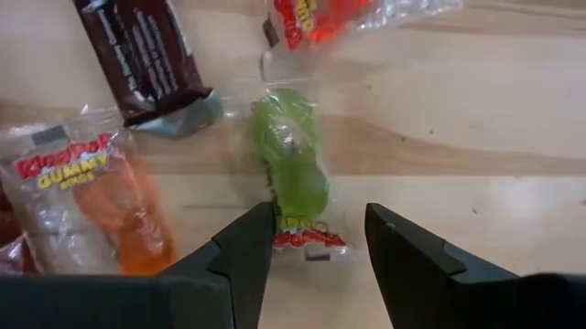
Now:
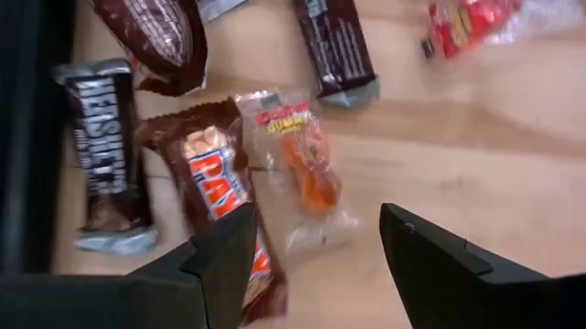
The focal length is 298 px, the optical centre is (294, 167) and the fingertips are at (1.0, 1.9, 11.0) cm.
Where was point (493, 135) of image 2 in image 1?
[379, 155]
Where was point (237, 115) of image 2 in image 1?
out of view
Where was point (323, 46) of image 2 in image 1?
[121, 50]
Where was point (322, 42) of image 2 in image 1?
[119, 45]
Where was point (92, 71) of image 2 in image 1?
out of view
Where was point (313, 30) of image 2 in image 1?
[102, 29]
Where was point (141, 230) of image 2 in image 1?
out of view
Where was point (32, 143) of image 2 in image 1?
out of view
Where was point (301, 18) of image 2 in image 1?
[83, 13]
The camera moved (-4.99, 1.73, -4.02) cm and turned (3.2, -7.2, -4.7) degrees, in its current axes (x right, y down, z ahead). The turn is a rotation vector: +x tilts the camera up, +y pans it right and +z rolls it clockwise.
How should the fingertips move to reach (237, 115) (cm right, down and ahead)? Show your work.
Match in image 1: out of view, so can't triangulate
Depth by eye ≈ 12.7 cm
Right of the camera = (x - centre x) · depth / focal length = (237 - 294) · 12.7 / 298 = -2.4 cm
Down from the camera = (y - centre y) · depth / focal length = (115 - 167) · 12.7 / 298 = -2.2 cm
Offset = (right, down, depth) - fingertips = (-2.4, -2.2, 12.7) - (1.0, 1.9, 11.0) = (-3.4, -4.1, 1.7) cm
Between the fingers? no
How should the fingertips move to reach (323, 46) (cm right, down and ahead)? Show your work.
Match in image 1: (121, 50)
Lens distortion: small
Without the rotation = (121, 50) rotated by (-3.2, 7.2, 4.7) degrees = (179, 64)
Parallax in x = 179 - 323 = -144 px
Pixels from centre = 179 - 294 = -115 px
Depth = (focal length · move right - pixels from centre · move ahead) / parallax = (298 · (-4.99) - (-115) · (-4.02)) / (-144) = (-1487.02 - 462.3) / (-144) = -1949.32 / (-144) = 13.5 cm
Right of the camera = (x - centre x) · depth / focal length = (323 - 294) · 13.5 / 298 = 1.3 cm
Down from the camera = (y - centre y) · depth / focal length = (46 - 167) · 13.5 / 298 = -5.5 cm
Offset = (right, down, depth) - fingertips = (1.3, -5.5, 13.5) - (1.0, 1.9, 11.0) = (0.3, -7.4, 2.5) cm
Between the fingers? no
